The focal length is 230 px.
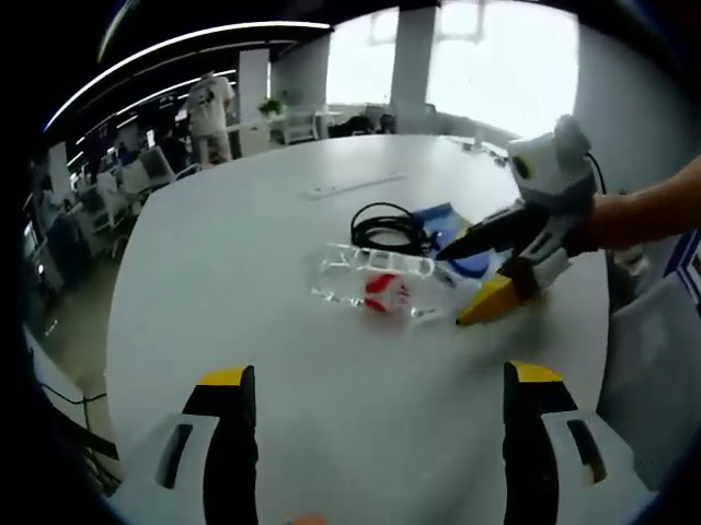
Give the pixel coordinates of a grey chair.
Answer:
(646, 361)

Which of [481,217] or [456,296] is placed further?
[481,217]

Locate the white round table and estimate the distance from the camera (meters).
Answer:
[219, 284], 0.255 meters

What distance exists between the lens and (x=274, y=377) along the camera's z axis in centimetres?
17.8

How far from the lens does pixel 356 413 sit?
16.2cm

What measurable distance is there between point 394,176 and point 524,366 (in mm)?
574

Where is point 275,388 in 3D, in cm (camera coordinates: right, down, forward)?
(-8.6, 10.4, 17.0)

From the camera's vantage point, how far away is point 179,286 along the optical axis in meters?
0.24

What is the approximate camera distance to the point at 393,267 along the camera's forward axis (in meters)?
0.22

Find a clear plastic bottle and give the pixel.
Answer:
(378, 287)

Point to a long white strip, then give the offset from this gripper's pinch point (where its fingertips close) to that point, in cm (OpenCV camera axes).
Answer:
(351, 186), offset (-4.9, -23.9, 38.0)

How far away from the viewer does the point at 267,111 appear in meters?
2.62

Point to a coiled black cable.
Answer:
(389,230)

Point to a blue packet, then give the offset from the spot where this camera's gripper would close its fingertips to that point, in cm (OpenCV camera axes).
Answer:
[438,219], offset (11.4, -13.6, 25.8)

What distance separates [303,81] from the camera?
12.095 ft

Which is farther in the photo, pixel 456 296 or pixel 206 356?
pixel 456 296

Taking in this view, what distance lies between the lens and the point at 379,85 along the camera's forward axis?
2703mm

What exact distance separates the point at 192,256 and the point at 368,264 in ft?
0.98

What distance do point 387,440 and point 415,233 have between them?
10.77 inches

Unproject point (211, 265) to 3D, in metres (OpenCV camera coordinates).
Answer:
(-0.236, -0.006, 0.280)

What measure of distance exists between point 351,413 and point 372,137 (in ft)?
3.97

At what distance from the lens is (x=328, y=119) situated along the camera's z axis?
2.69 metres

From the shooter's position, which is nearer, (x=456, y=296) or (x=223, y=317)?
(x=223, y=317)
